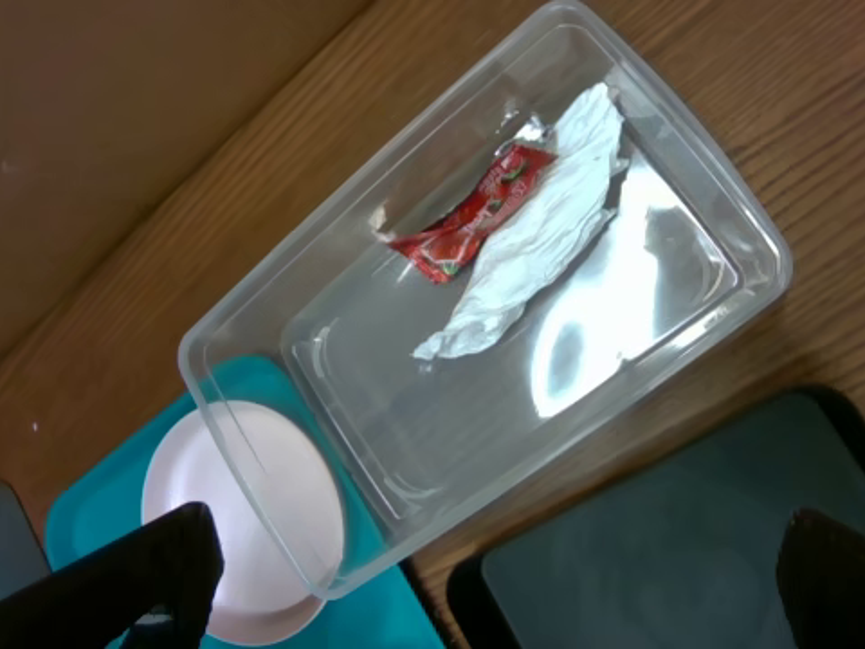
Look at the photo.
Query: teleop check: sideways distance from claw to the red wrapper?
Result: Left by 22 millimeters
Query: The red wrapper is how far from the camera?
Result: Approx. 382 millimeters
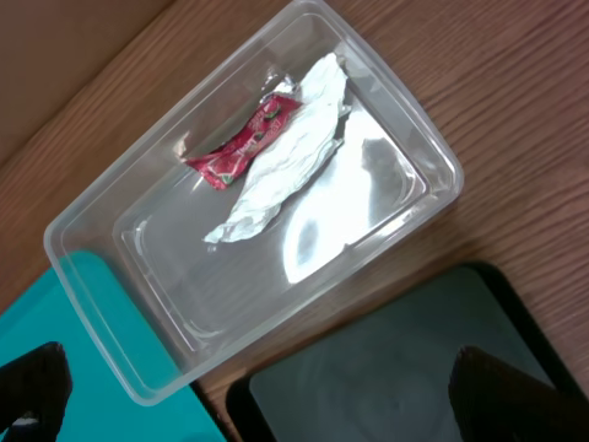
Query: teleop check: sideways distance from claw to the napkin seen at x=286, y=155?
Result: Right by 24 millimeters
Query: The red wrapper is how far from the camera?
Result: Approx. 380 millimeters
